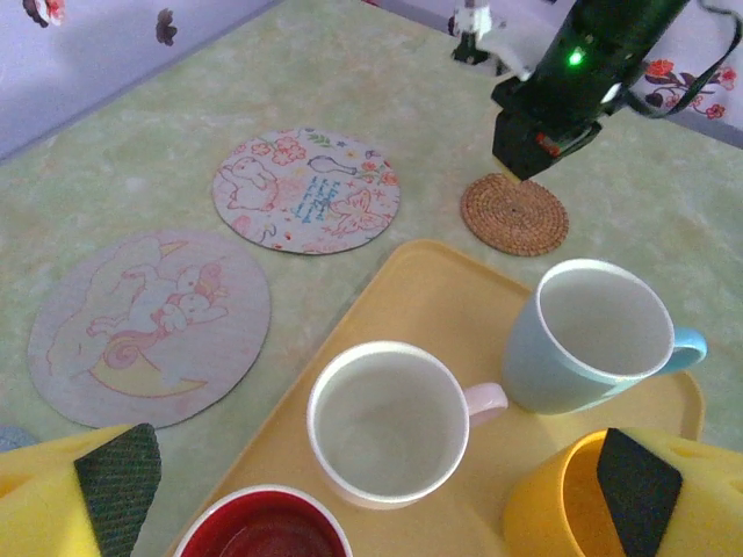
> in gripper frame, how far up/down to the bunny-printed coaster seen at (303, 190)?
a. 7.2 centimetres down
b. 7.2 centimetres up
a
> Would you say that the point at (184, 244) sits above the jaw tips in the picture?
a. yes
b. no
a
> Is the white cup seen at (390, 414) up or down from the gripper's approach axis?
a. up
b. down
b
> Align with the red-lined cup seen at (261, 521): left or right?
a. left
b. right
a
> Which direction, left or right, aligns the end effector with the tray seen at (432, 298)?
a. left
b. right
b
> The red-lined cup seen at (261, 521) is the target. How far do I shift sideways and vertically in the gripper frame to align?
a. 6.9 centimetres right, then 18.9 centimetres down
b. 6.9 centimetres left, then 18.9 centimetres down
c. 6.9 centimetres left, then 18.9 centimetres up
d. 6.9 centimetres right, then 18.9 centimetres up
b
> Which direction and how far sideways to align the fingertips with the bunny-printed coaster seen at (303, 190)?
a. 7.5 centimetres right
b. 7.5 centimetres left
b
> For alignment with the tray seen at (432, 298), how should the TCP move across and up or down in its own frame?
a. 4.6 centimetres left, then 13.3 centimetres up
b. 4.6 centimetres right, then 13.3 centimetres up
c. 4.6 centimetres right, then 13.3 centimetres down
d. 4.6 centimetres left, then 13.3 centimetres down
c
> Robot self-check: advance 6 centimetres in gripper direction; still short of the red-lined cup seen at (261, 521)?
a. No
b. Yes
b
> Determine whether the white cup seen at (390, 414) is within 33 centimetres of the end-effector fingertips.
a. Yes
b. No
a
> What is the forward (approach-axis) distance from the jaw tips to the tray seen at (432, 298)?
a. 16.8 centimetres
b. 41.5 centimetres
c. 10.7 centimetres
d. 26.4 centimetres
d
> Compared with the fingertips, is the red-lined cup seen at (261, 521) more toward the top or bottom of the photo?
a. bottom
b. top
a
